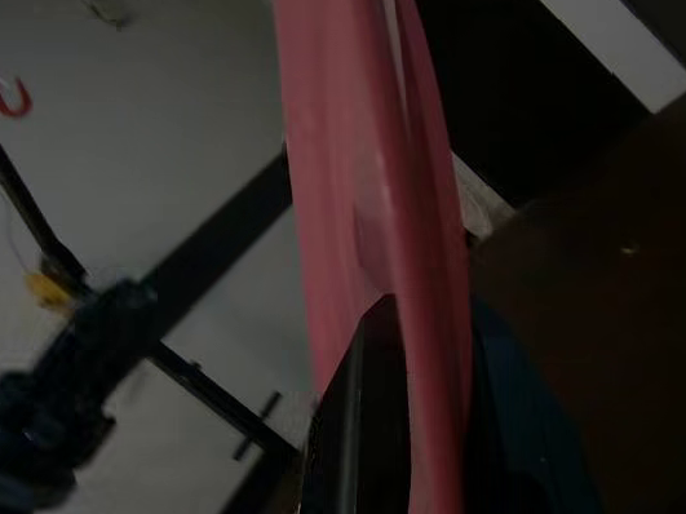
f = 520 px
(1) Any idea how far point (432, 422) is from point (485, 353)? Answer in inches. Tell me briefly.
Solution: ~0.5 inches
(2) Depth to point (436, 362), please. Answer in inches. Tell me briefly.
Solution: Roughly 2.7 inches.
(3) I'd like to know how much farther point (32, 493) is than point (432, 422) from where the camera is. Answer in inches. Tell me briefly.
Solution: By about 7.9 inches.
